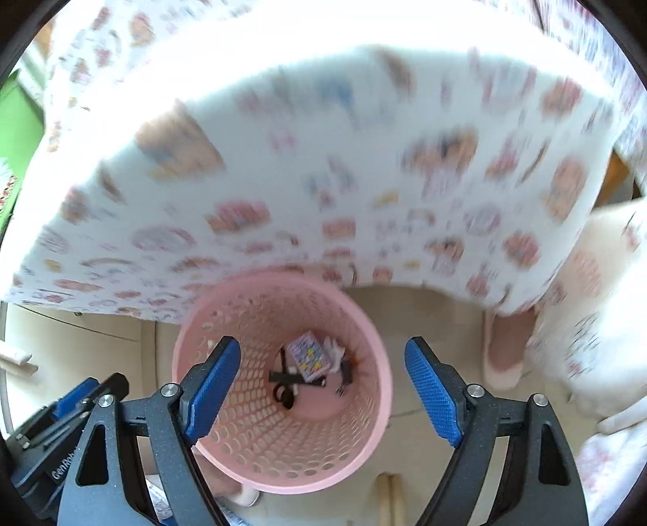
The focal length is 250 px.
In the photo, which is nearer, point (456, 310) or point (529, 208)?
point (529, 208)

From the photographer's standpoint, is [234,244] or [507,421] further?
[234,244]

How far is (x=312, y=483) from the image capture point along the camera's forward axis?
17.5 centimetres

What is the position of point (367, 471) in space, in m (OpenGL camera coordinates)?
(0.080, -0.360, -0.339)

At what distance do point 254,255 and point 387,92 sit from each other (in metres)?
0.15

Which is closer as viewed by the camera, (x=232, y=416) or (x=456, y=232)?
(x=456, y=232)

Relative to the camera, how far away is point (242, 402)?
1.075 feet

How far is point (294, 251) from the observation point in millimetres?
198

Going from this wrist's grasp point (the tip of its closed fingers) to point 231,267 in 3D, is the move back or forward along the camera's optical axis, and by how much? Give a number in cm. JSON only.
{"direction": "forward", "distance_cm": 7.5}

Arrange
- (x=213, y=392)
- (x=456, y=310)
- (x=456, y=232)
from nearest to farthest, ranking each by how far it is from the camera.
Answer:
(x=213, y=392) < (x=456, y=232) < (x=456, y=310)

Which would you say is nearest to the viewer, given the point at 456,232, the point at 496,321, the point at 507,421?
the point at 507,421

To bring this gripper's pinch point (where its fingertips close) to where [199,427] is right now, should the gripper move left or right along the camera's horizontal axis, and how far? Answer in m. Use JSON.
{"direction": "left", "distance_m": 0.041}

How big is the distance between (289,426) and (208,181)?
39.2 centimetres

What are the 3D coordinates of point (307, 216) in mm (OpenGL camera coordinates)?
(-8, 31, -134)

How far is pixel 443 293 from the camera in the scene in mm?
420

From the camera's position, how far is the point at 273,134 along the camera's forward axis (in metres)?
0.07

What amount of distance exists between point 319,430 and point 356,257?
286 mm

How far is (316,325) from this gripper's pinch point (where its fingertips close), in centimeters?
28.7

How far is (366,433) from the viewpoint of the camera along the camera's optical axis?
0.671ft

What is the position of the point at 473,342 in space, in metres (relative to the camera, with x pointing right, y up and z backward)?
(0.275, -0.127, -0.382)

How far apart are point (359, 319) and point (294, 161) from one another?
0.558 feet

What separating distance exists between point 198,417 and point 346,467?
185 millimetres

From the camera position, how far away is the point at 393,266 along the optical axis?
0.26 metres

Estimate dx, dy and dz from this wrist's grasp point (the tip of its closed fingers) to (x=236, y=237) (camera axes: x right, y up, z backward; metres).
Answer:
(-0.051, 0.057, -0.006)

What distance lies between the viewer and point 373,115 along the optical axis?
6.5 cm

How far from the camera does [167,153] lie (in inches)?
2.34

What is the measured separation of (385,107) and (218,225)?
0.305ft
